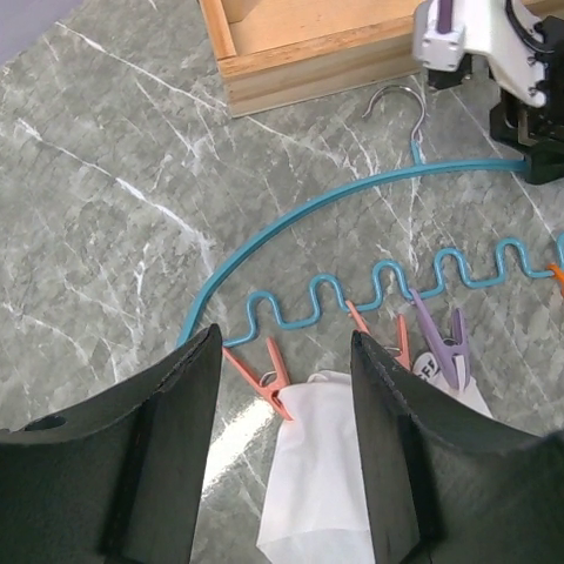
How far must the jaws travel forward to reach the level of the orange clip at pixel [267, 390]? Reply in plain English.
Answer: Along the tool axis, the orange clip at pixel [267, 390] sits beyond the tool tip by 2.7 inches.
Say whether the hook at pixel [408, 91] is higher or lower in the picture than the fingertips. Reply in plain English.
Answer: The hook at pixel [408, 91] is higher in the picture.
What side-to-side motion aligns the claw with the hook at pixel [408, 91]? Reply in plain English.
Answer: The lateral move that lines the hand up with the hook at pixel [408, 91] is 3.7 inches right.
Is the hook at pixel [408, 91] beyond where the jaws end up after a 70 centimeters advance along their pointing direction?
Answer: no
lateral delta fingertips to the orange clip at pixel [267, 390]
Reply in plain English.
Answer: With respect to the gripper tips, the lateral displacement of the orange clip at pixel [267, 390] is 0.8 inches left.
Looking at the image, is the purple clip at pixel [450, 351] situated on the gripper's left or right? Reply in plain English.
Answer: Aligning the TCP with the purple clip at pixel [450, 351] requires a shift to the right.
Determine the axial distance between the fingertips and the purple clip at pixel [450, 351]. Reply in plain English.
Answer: The forward distance from the fingertips along the gripper's axis to the purple clip at pixel [450, 351] is 3.5 inches.
